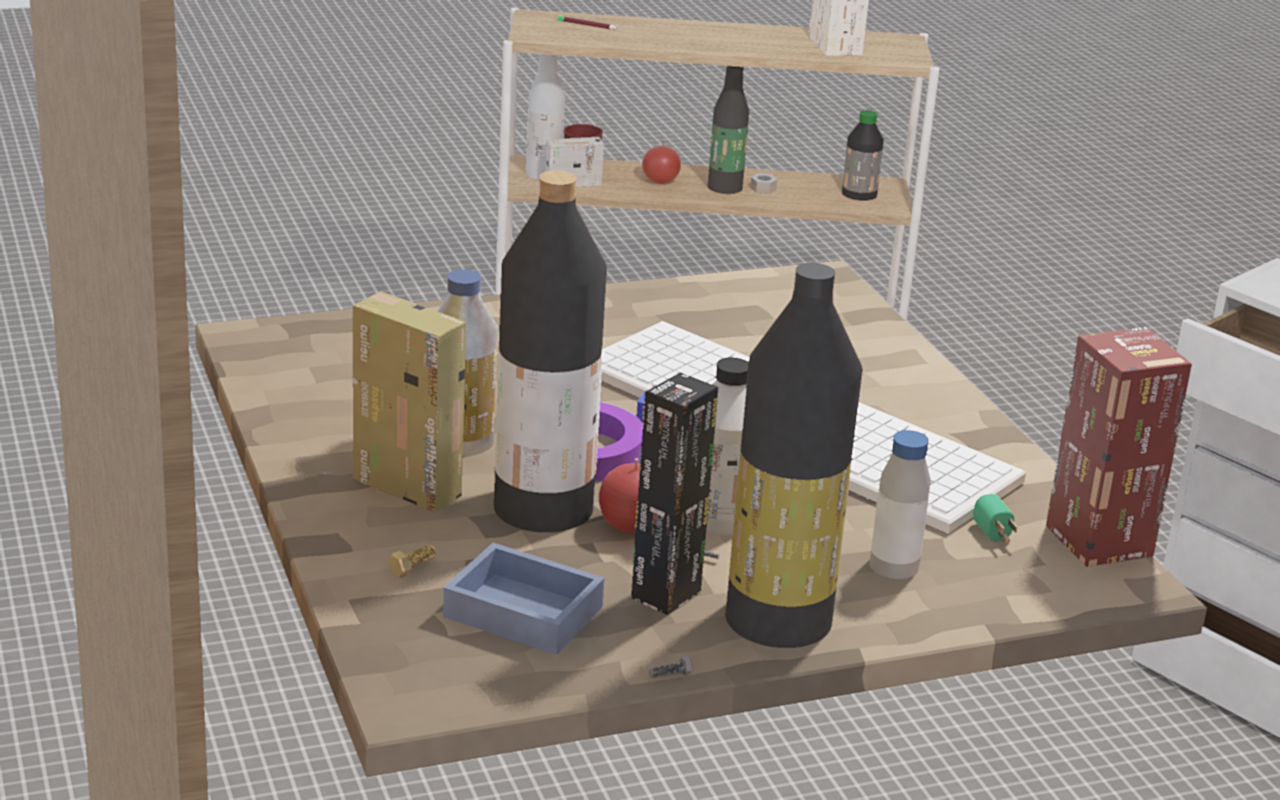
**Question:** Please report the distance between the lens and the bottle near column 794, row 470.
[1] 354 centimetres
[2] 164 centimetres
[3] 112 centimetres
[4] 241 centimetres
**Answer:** [2] 164 centimetres

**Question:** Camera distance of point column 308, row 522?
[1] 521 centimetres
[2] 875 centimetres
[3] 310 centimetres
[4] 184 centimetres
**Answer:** [4] 184 centimetres

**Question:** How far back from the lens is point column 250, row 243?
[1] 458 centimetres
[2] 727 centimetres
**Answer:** [1] 458 centimetres

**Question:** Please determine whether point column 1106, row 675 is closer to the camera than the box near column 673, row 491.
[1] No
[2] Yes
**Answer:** [1] No

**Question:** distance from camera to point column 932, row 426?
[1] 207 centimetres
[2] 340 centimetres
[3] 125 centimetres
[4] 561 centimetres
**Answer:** [1] 207 centimetres

